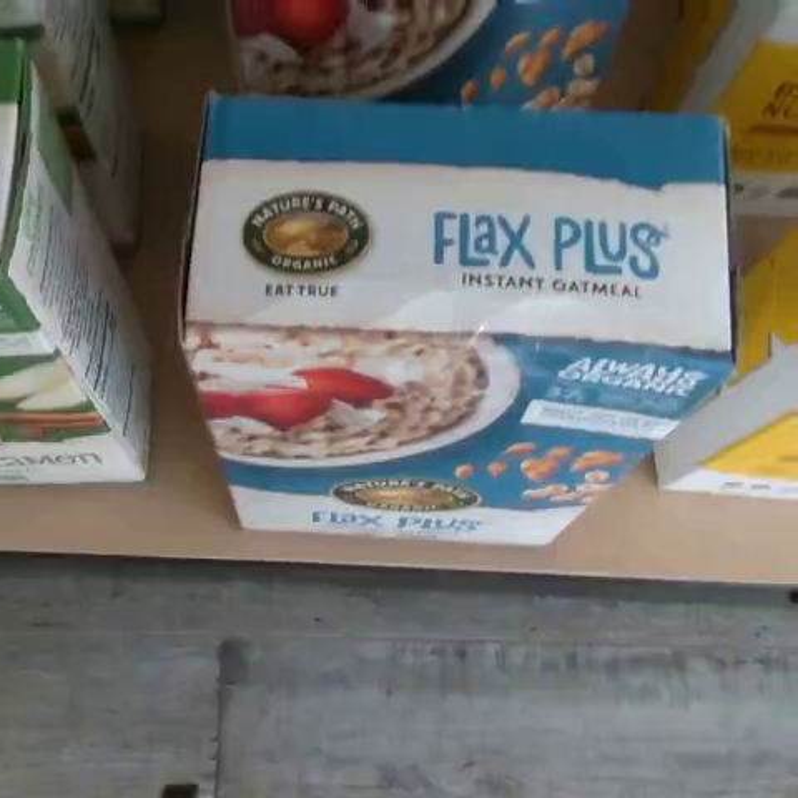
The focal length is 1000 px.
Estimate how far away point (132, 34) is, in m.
0.51
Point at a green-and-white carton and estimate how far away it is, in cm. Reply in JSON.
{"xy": [68, 34], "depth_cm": 34.7}
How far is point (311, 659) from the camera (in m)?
0.48
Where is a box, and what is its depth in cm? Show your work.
Position in the image: (456, 311)
Edge pixels: (186, 312), (730, 334)
Size in pixels = √((730 - 186)² + (334 - 312)²) = 544 px
Actual size ≈ 12.1 cm
Distance from the camera = focal length × actual size / size in pixels = 1000 × 12.1 / 544 = 22.2 cm
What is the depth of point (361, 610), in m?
0.48
